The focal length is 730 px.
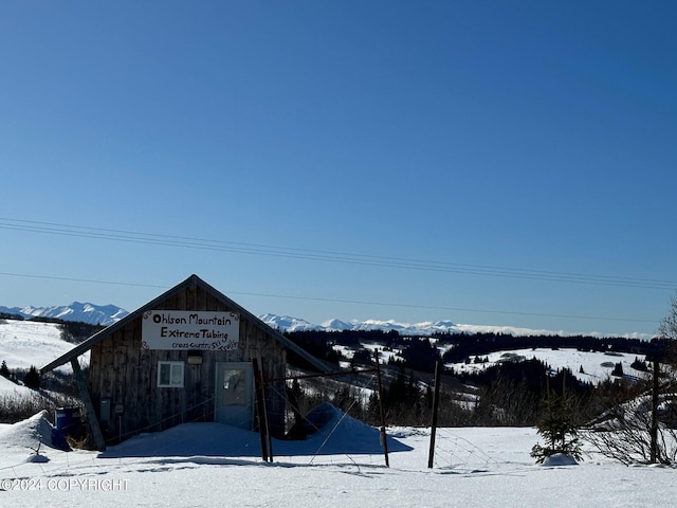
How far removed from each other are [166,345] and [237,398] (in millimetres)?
2722

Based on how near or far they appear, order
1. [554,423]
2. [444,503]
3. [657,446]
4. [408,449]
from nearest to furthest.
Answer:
[444,503] < [657,446] < [554,423] < [408,449]

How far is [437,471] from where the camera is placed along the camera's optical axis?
1288cm

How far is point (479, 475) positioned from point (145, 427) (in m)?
12.7

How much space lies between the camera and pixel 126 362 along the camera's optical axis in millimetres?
21781

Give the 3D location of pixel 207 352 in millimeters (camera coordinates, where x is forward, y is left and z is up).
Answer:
(22234, 3998, -3027)

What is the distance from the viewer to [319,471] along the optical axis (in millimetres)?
11523

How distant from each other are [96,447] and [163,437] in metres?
1.95

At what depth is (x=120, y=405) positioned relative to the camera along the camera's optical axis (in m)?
21.5

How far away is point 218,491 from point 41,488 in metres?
2.53

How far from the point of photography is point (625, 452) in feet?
45.5

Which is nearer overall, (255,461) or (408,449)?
(255,461)

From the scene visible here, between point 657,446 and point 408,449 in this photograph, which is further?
point 408,449

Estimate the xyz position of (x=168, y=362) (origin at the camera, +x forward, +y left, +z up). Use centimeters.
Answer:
(2200, 514, -328)

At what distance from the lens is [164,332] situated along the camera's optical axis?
72.1 ft

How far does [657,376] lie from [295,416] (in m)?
12.6

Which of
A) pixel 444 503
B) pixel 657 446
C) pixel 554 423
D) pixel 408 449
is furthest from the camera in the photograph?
pixel 408 449

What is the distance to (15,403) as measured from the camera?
43.9 meters

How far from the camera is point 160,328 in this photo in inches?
864

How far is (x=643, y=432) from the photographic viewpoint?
13.6 m

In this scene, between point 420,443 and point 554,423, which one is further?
point 420,443

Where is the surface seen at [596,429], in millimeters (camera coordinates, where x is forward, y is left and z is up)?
(15008, -5321, -3617)

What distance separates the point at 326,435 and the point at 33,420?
8671 millimetres
